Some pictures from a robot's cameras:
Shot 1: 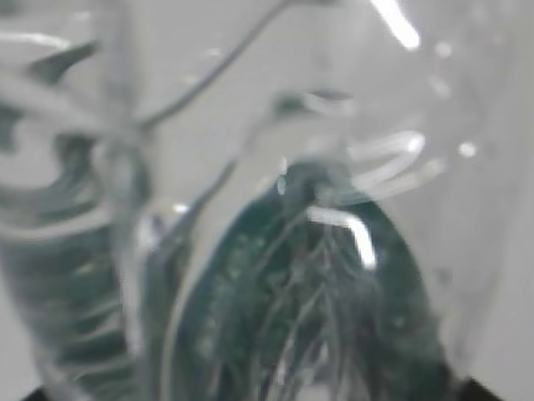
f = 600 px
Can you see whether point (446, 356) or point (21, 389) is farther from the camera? point (21, 389)
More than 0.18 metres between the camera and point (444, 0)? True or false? true
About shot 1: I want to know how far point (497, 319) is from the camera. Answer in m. 0.351 metres
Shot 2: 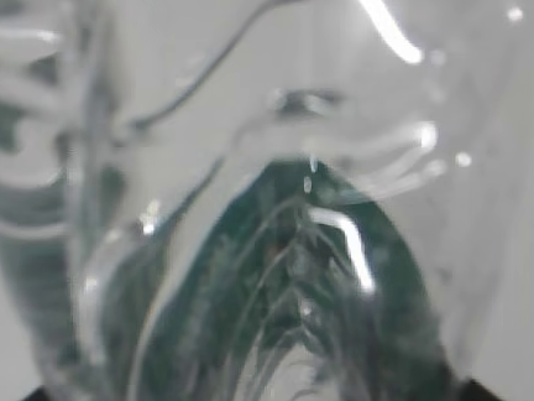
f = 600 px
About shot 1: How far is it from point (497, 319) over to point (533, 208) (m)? 0.066 metres
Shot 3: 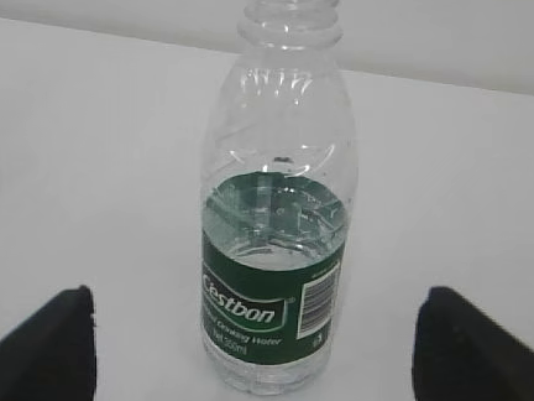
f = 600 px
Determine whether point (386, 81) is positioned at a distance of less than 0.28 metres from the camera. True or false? false
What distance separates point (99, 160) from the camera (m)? 0.422 metres
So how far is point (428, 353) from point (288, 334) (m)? 0.127 metres
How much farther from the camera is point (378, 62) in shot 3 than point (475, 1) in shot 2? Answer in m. 0.172 metres
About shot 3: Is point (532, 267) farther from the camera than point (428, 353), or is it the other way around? point (532, 267)
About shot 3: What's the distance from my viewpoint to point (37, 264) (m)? 0.340 metres
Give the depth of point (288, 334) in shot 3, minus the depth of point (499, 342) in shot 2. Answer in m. -0.114 metres
